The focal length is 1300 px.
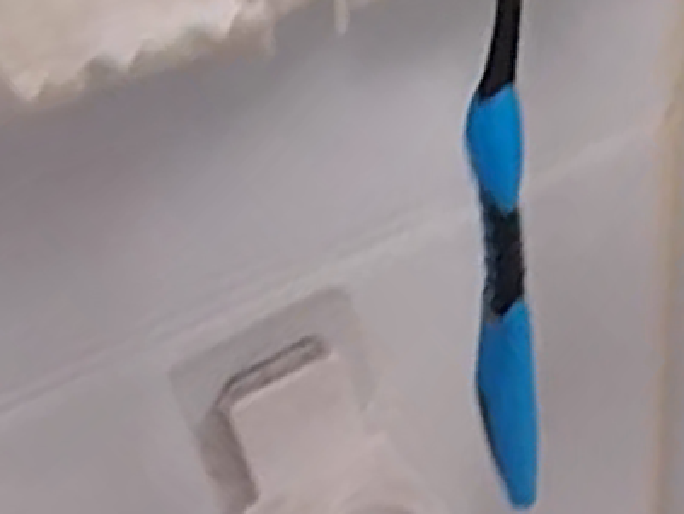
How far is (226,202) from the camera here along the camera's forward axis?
1.184ft

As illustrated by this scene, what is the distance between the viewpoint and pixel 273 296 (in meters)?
0.394

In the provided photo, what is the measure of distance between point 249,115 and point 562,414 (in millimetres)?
222

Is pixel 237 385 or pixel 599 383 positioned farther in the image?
pixel 599 383

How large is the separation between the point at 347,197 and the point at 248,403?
7.1cm

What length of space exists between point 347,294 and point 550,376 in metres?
0.121

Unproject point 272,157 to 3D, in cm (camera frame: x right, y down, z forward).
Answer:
(-1.9, -2.7, 35.8)

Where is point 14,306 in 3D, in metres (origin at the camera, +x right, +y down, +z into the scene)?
(-0.083, 0.013, 0.348)

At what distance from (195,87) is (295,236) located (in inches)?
2.80

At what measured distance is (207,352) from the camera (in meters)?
0.395

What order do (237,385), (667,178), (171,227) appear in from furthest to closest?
(667,178), (237,385), (171,227)

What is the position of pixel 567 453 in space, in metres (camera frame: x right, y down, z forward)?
(0.092, 0.080, 0.523)

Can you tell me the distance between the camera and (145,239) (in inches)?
13.97

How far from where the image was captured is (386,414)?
0.443 metres

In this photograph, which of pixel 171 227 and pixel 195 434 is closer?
pixel 171 227

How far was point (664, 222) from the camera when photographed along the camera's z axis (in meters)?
0.468

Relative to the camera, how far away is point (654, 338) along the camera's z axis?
505 millimetres

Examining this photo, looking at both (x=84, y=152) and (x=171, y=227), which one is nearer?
(x=84, y=152)

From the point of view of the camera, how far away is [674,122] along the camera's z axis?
43.8 cm

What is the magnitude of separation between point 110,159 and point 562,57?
15.0cm

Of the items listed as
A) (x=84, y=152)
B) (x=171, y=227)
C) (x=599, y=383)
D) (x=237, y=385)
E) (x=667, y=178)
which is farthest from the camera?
(x=599, y=383)

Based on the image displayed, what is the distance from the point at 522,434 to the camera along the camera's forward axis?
315 millimetres

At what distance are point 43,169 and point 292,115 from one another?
6.8 centimetres
